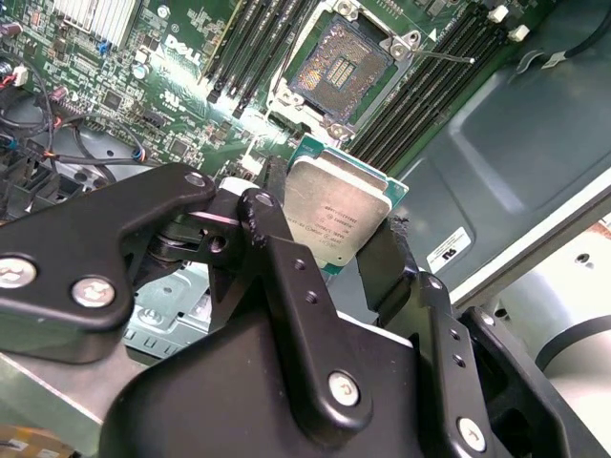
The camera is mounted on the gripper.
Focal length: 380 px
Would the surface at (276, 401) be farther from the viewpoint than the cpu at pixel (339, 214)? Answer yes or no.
No.

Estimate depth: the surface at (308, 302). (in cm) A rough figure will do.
8 centimetres.

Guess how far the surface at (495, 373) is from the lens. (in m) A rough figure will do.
0.10 metres.

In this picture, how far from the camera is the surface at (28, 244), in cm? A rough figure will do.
6 centimetres.

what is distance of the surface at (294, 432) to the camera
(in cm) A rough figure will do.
6 centimetres.

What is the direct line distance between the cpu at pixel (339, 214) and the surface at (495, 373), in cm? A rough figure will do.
7 centimetres.

